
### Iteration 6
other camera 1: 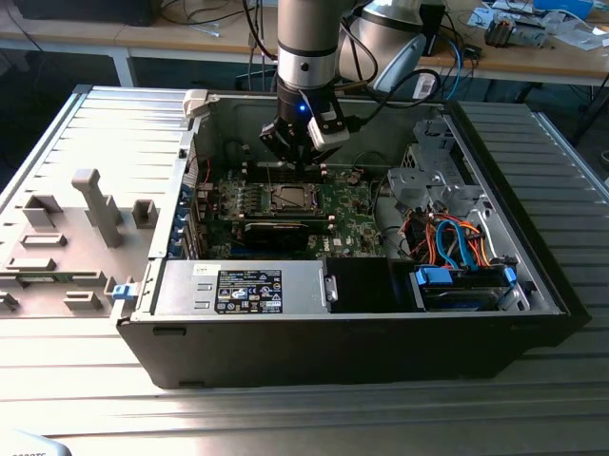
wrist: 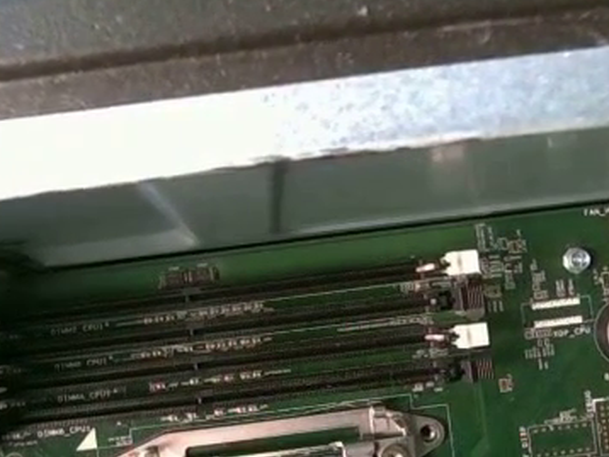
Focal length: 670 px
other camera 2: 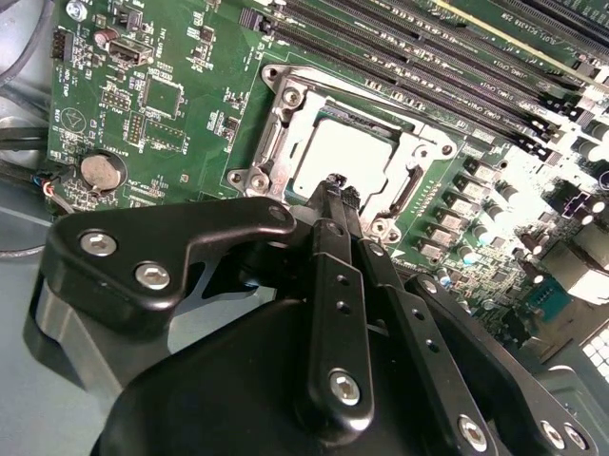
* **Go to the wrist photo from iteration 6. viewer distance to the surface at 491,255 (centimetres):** 20.9

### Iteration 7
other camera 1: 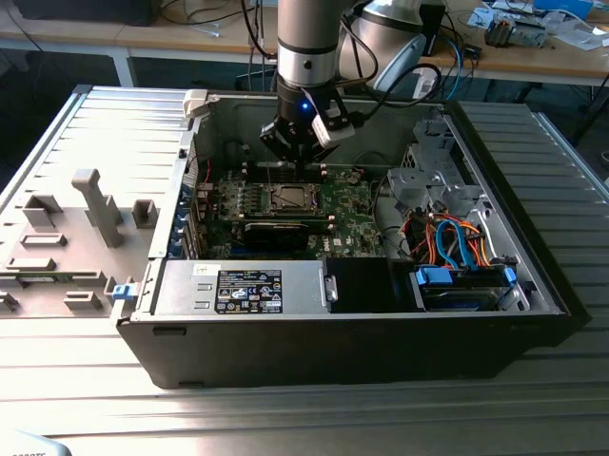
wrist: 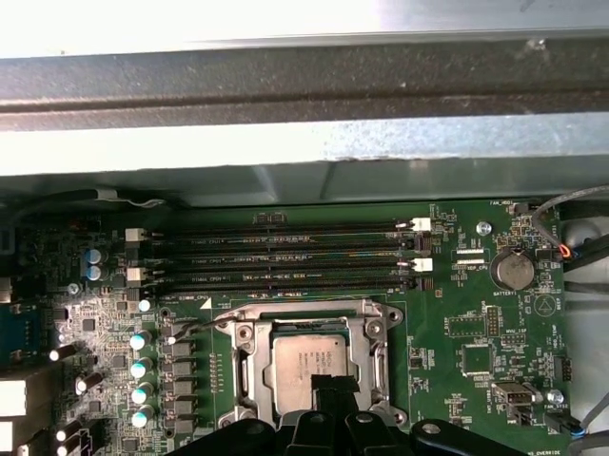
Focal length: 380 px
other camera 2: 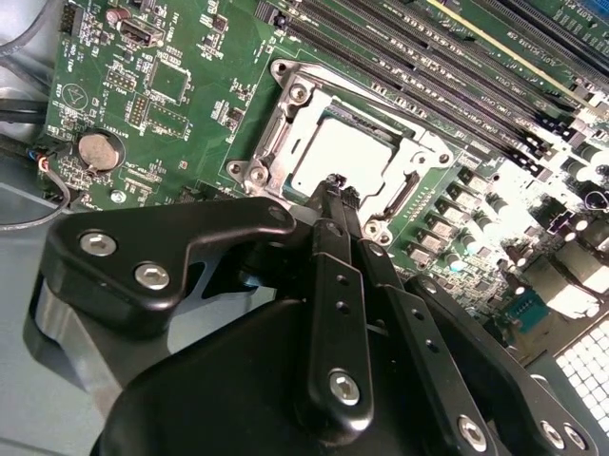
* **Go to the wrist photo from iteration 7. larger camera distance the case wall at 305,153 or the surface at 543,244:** surface at 543,244
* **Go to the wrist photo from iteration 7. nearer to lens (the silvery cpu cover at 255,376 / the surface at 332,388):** surface at 332,388
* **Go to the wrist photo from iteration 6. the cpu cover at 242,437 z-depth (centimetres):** 19.7
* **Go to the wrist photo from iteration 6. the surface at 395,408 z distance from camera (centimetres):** 20.1
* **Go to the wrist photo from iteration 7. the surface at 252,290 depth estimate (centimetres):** 20.7
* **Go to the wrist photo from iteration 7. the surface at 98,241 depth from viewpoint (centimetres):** 20.8
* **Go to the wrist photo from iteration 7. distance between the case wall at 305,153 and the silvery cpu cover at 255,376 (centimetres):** 16.6
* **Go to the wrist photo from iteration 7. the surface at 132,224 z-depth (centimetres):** 20.8
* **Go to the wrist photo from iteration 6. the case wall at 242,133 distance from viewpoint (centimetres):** 5.8
